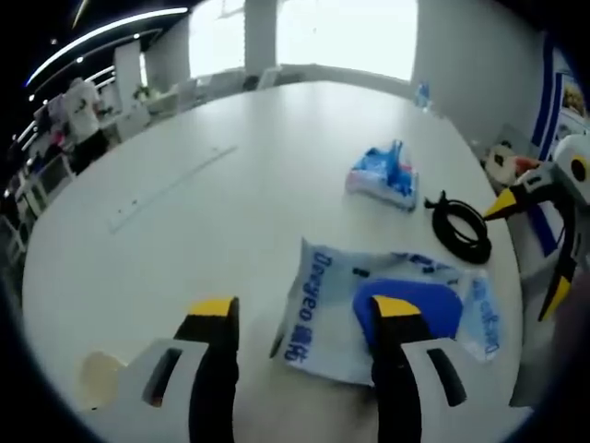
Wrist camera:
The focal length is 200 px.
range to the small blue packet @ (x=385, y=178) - 22.6 cm
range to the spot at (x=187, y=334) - 6.6 cm
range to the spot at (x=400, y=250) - 19.2 cm
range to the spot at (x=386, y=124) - 54.0 cm
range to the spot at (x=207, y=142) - 38.8 cm
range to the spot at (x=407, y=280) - 16.0 cm
